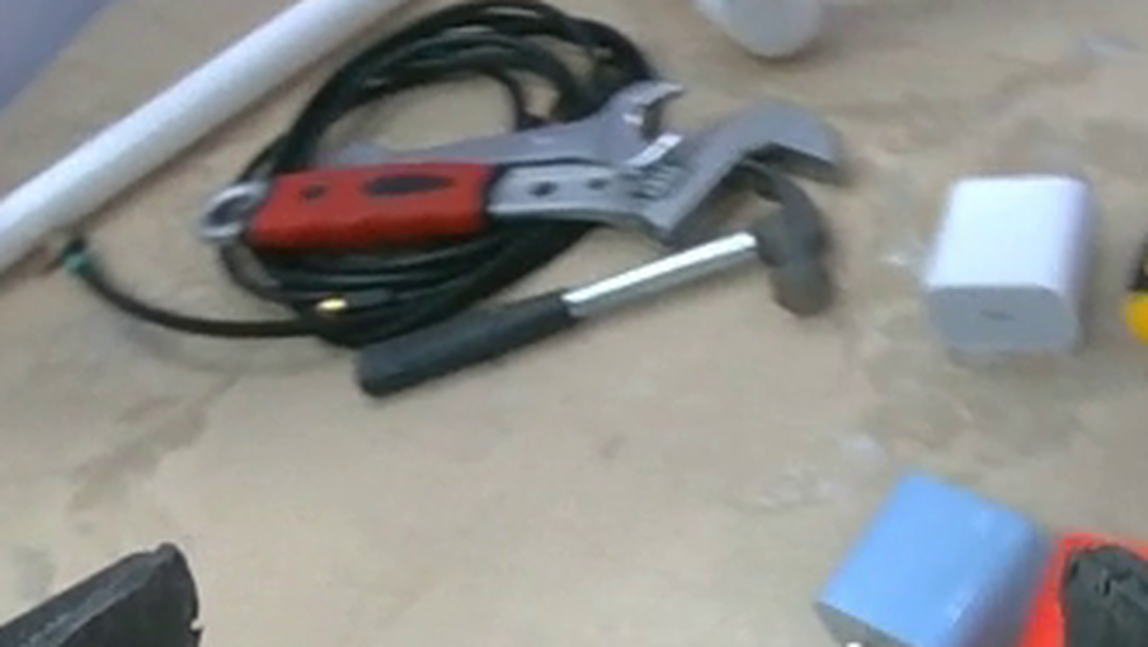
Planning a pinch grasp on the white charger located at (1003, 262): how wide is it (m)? To fit around the white charger located at (1003, 262), the fingers should spread 0.044 meters.
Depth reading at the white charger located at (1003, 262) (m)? Along the camera's viewing axis, the white charger located at (1003, 262) is 0.413 meters out.
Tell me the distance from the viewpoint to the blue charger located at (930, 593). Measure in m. From the viewpoint of this photo, the blue charger located at (930, 593) is 0.353 meters away.
